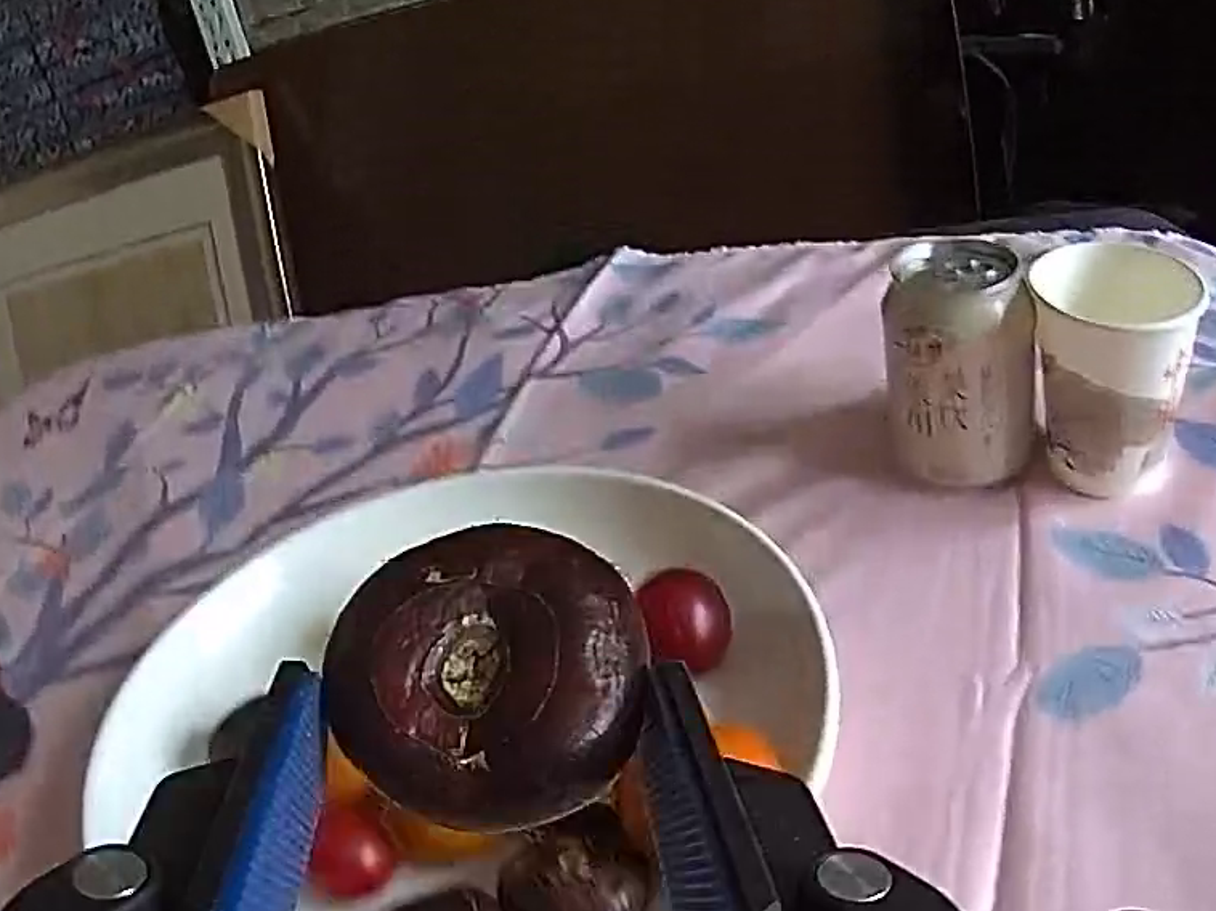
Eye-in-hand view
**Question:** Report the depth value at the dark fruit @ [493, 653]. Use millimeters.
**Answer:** 119

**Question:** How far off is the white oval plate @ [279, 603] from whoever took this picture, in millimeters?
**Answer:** 402

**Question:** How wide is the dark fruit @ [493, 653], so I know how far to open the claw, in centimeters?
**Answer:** 3.9

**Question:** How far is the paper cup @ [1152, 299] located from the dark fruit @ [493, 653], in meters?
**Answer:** 0.329

